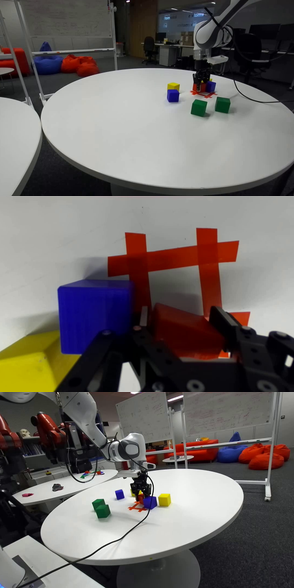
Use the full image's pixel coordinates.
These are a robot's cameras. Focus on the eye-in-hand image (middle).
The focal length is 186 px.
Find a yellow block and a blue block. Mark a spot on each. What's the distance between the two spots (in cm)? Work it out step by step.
Yellow block: pixel (18, 370), depth ≈ 13.7 cm
Blue block: pixel (95, 313), depth ≈ 12.9 cm
Difference across the image ≈ 7.2 cm
Depth difference = 13.7 − 12.9 = 0.8 cm
Distance = √(difference across the image² + depth difference²) = √(7.2² + 0.8²) = 7.2 cm
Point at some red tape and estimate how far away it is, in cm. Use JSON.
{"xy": [173, 258], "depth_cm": 17.0}
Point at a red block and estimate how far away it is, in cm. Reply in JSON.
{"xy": [187, 337], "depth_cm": 13.4}
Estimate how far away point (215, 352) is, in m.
0.135
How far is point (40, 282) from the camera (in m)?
0.176
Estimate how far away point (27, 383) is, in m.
0.138
